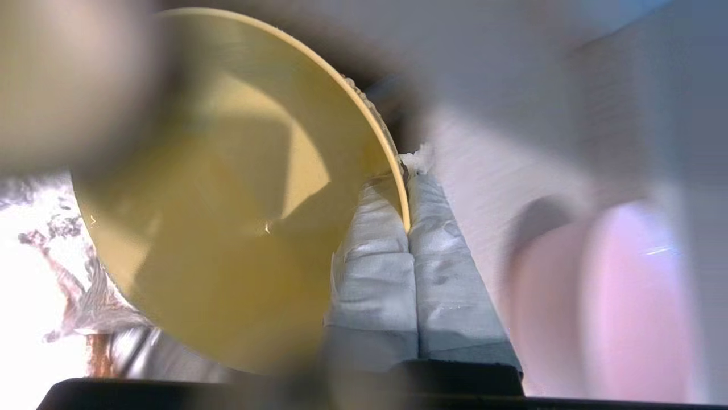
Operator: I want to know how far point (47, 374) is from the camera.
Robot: 24.7 cm
